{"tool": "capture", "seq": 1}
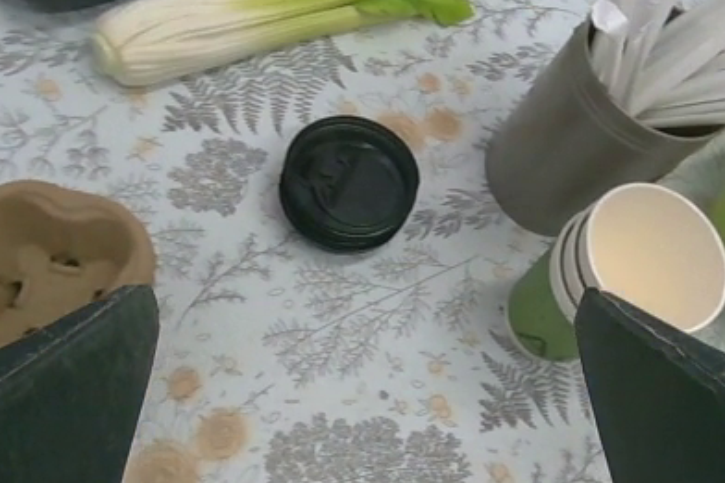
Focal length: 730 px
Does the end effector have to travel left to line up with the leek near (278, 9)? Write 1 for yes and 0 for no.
1
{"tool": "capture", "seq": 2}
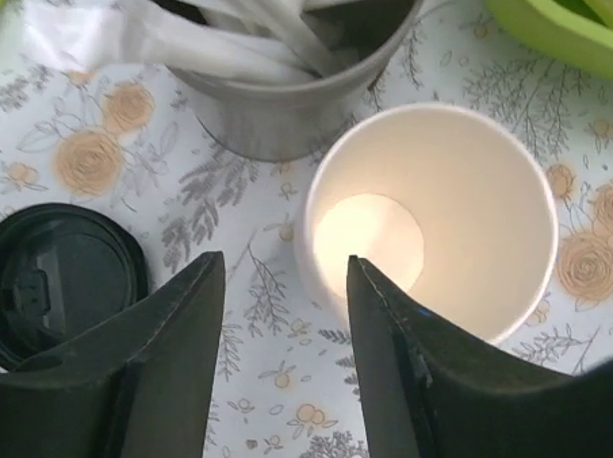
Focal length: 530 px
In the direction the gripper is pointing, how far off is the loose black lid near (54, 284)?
6.8 cm.
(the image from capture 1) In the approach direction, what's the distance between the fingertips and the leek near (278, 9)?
37.9 cm.
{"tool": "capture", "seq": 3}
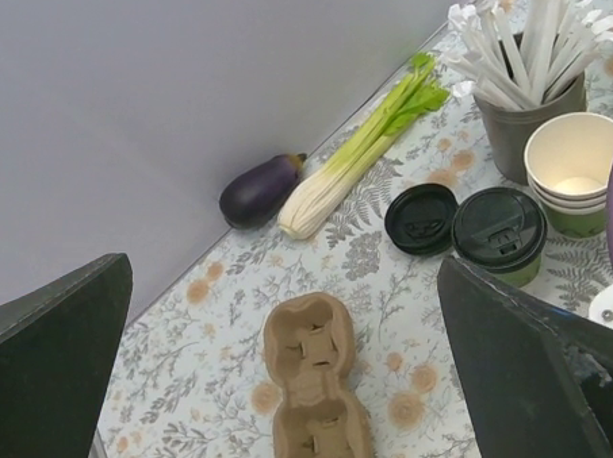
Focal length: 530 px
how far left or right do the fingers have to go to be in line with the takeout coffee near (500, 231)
20.3 cm to the right.
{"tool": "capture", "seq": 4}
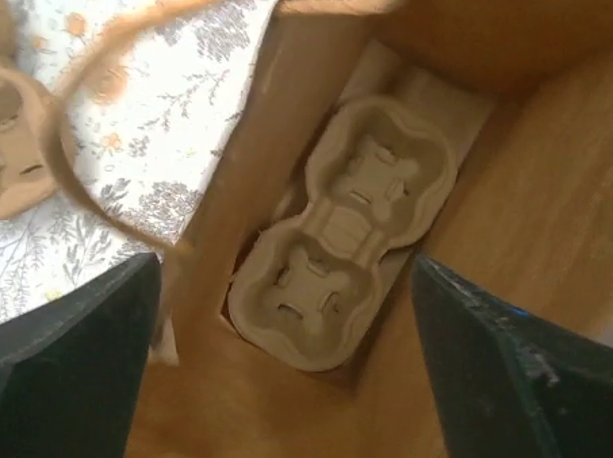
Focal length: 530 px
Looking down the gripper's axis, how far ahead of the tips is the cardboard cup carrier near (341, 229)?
16.4 cm.
